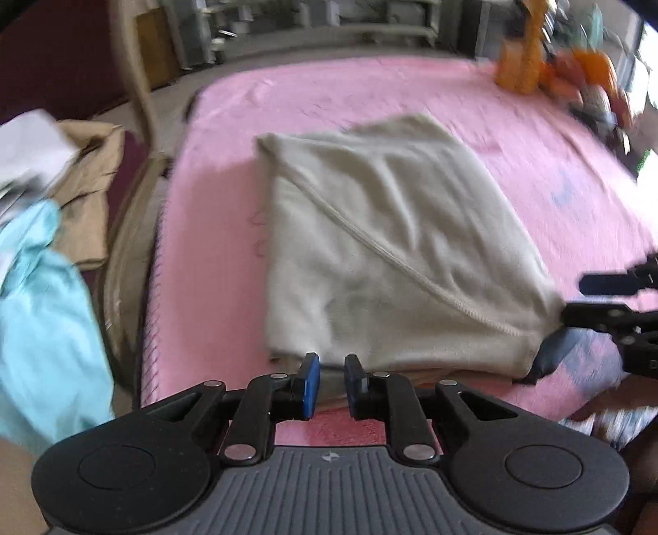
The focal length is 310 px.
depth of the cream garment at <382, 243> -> 20.1 cm
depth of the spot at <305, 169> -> 23.4 cm
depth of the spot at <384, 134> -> 27.7 cm
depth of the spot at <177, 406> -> 7.7 cm
